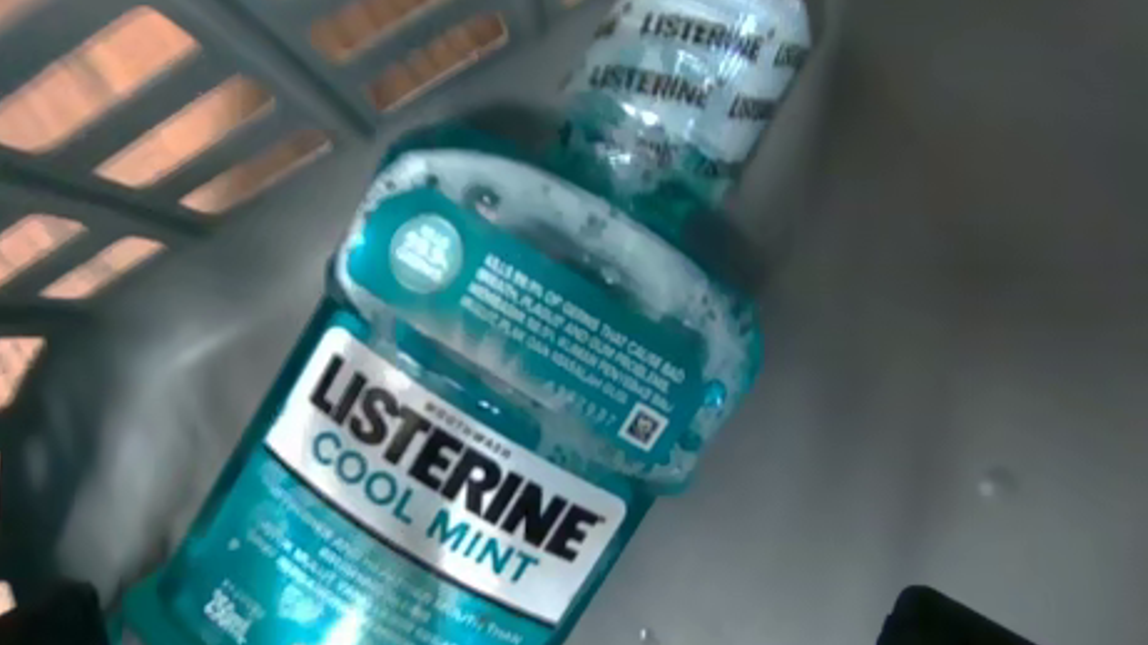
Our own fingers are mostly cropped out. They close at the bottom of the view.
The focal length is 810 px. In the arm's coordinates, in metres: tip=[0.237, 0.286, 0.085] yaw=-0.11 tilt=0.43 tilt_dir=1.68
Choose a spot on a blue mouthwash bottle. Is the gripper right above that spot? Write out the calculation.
Blue mouthwash bottle: at (521, 364)
Where the gripper would land: (500, 548)
Error right in the image ~ 0.003 m
Error up in the image ~ 0.029 m
Image right, in the arm's axes = (cos(yaw), sin(yaw)) = (cos(-0.11), sin(-0.11)) = (0.994, -0.110)
Image up, in the arm's axes = (-sin(yaw), cos(yaw)) = (0.110, 0.994)
Move = error right * image right + error up * image up = 0.003 * (0.994, -0.110) + 0.029 * (0.110, 0.994) = (0.006, 0.028) m
Target = tip + move = (0.237, 0.286) + (0.006, 0.028) = (0.243, 0.314) m
Length of the move = sqrt(0.006**2 + 0.028**2) = 0.029 m
Lined up (within 0.02 m)? 0.029 >= 0.02, so no
